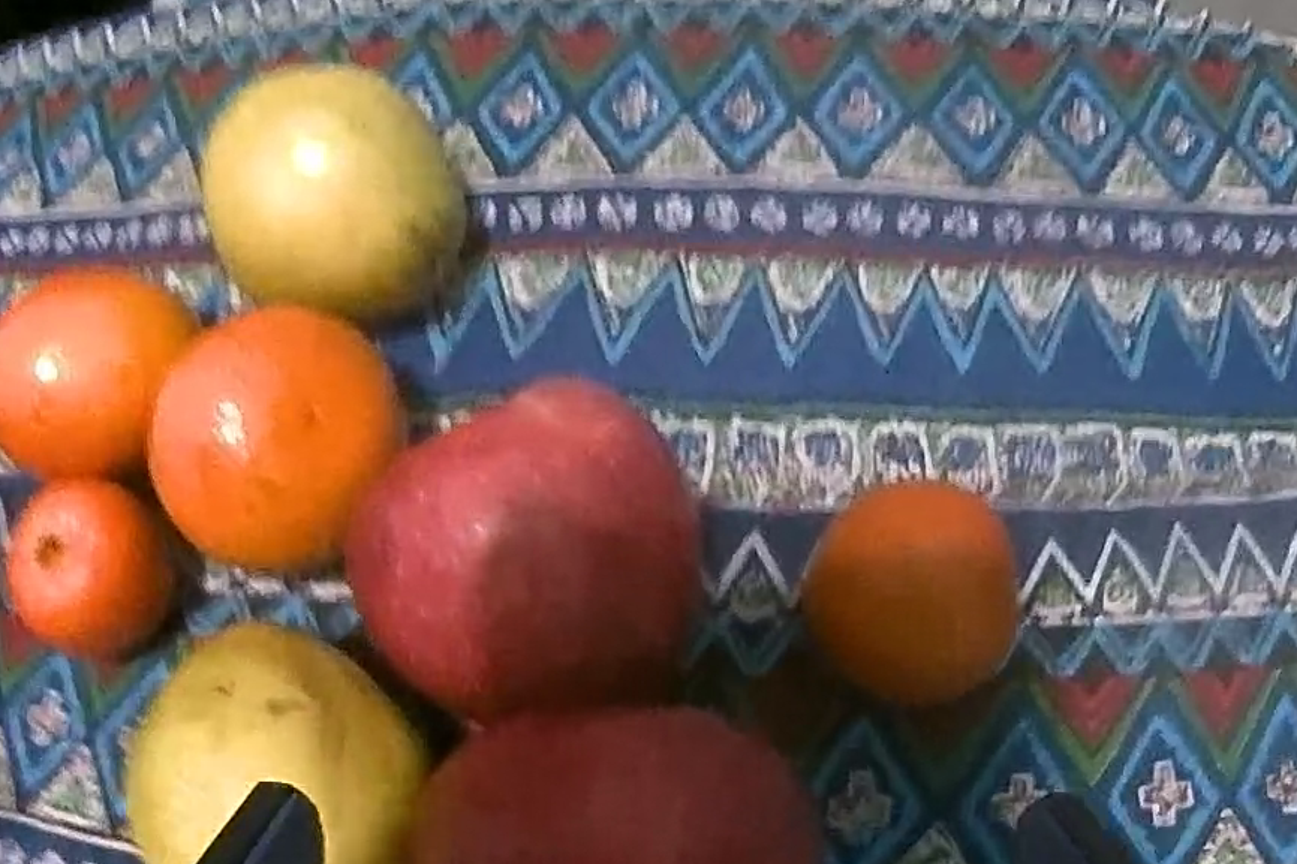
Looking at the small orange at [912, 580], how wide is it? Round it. 4 centimetres
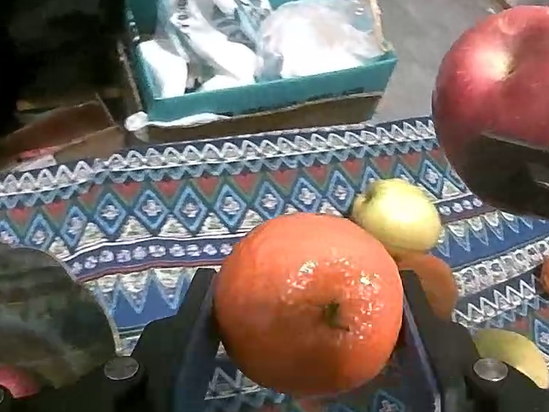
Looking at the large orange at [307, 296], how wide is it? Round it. 4 centimetres
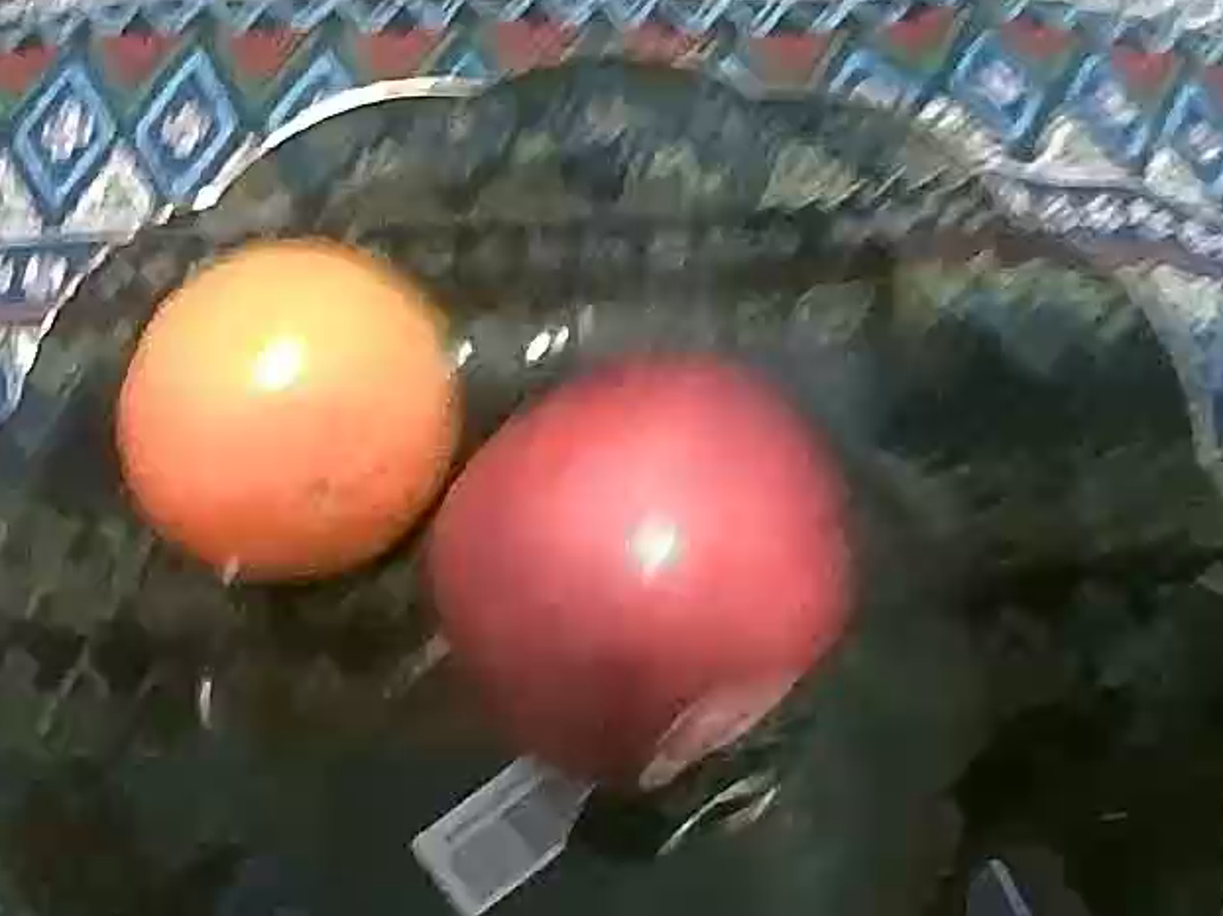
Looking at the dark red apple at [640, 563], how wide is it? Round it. 7 centimetres
